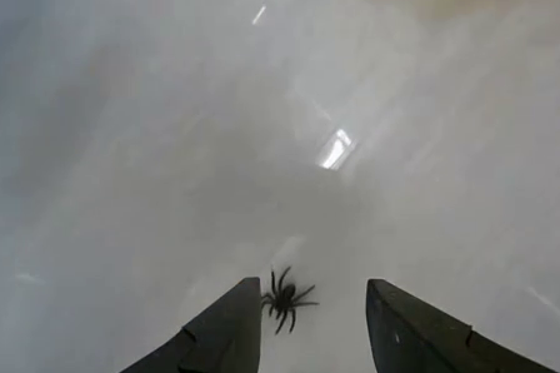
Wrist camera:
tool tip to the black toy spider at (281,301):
106 mm
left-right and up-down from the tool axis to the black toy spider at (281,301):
left 9 mm; down 55 mm
